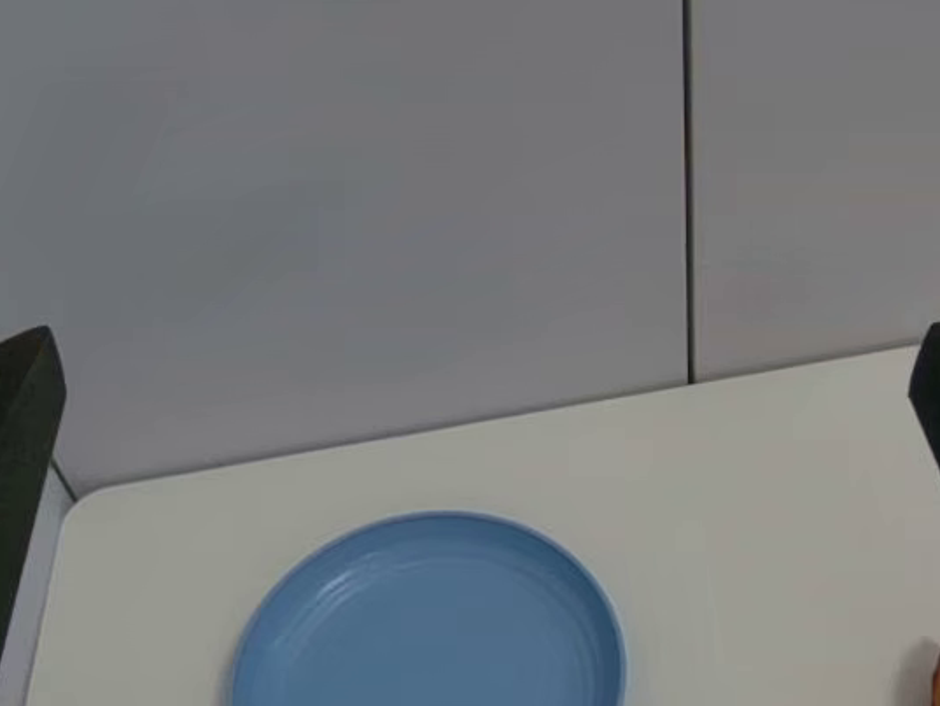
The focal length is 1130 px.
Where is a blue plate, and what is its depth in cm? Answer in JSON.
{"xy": [427, 675], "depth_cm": 58.1}
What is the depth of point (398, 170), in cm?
59.1
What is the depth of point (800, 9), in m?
0.54
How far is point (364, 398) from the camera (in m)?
0.70
